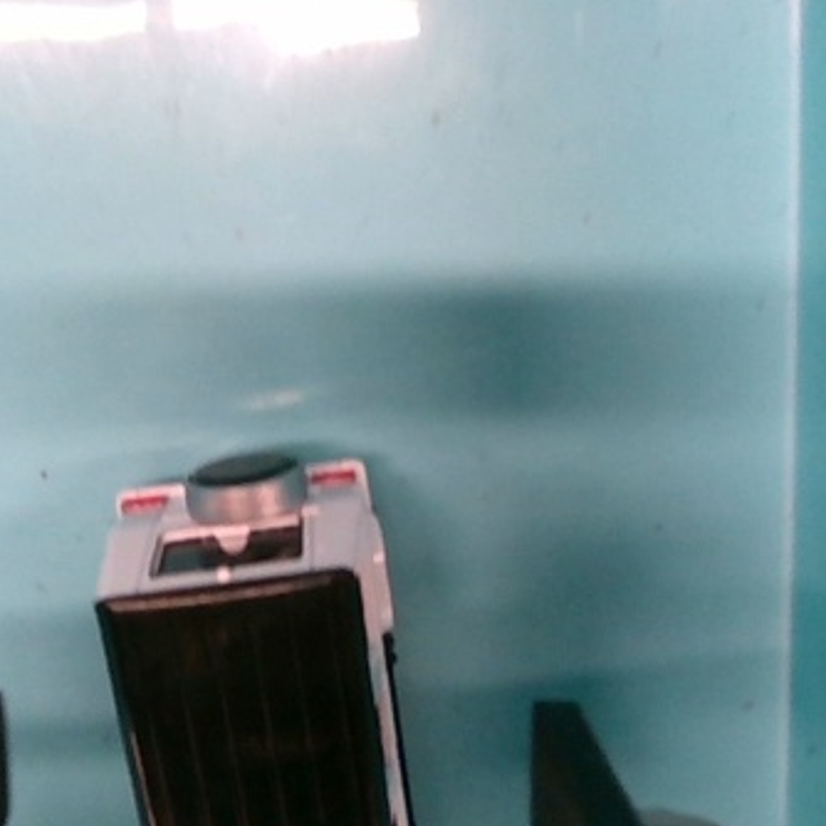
how far from the white jeep toy near [255, 750] are the gripper tips right now
(in centimeters) Just the number.
0.6
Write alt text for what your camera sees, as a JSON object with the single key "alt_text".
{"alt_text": "A toy vehicle with a spare wheel on its back, seen from above on a glossy surface with bright light reflections."}
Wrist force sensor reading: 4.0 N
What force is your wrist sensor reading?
4.0 N
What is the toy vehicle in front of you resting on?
The toy vehicle is resting on a smooth, shiny surface.
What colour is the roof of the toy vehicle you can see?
The roof is very dark, black or nearly black.
